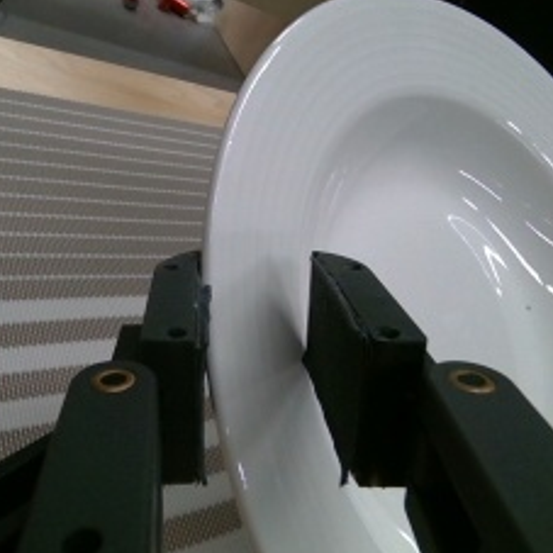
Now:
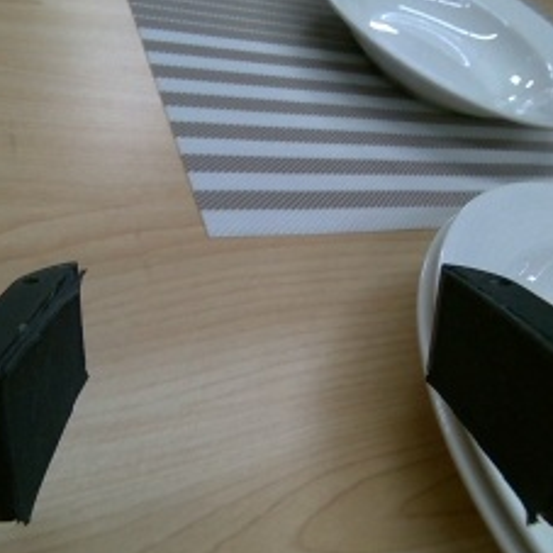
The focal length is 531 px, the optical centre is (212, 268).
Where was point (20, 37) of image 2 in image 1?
out of view
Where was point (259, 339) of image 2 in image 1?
out of view
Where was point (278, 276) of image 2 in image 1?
out of view
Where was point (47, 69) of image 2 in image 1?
out of view
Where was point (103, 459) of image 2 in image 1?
out of view
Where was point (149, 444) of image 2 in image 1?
out of view
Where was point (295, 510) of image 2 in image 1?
out of view
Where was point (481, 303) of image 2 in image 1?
on the gripper
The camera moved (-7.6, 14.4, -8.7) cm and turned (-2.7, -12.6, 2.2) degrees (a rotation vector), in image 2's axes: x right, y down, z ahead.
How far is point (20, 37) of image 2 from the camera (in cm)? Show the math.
Same point in image 1: out of view, so can't triangulate
Depth by eye ≈ 25.5 cm
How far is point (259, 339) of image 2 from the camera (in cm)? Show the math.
Same point in image 1: out of view, so can't triangulate
Depth by eye ≈ 19.3 cm
